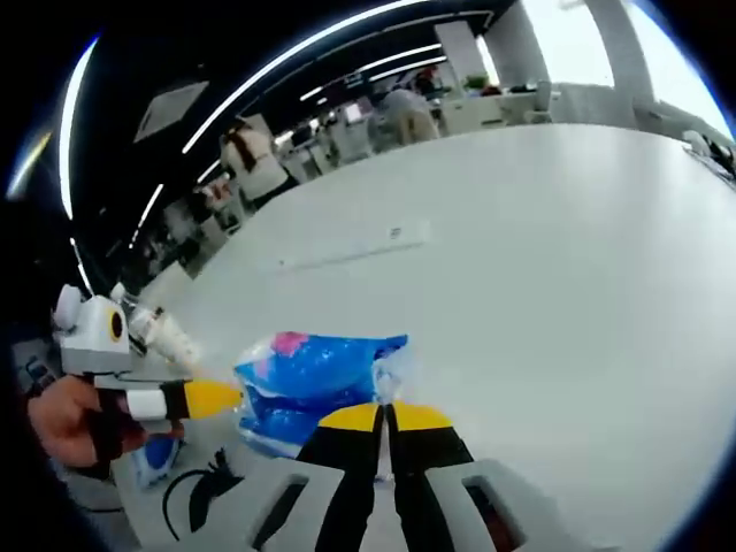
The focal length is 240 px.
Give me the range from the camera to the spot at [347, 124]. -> Maybe 2.648 m.
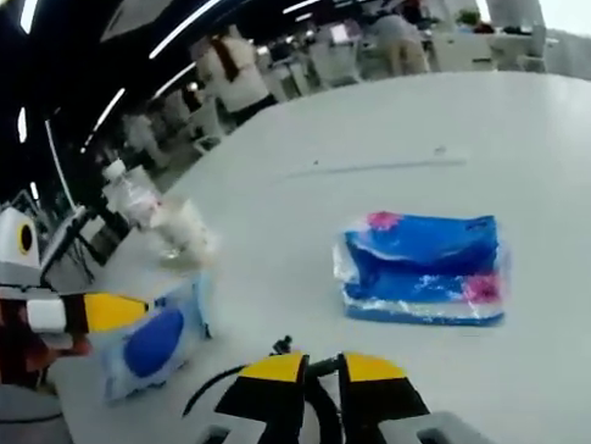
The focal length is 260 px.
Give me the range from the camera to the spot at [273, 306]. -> Maybe 0.229 m.
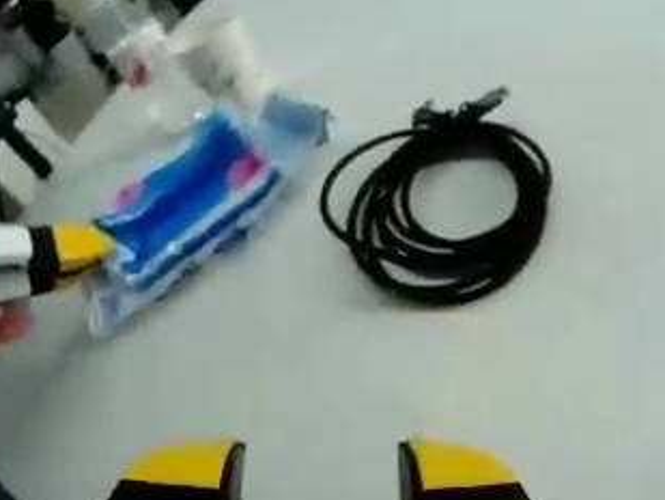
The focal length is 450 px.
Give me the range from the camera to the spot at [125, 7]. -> Maybe 0.355 m.
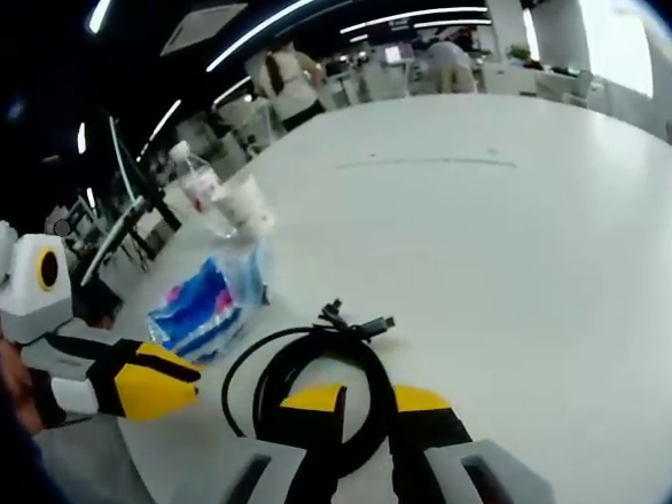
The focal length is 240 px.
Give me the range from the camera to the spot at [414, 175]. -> Maybe 0.299 m.
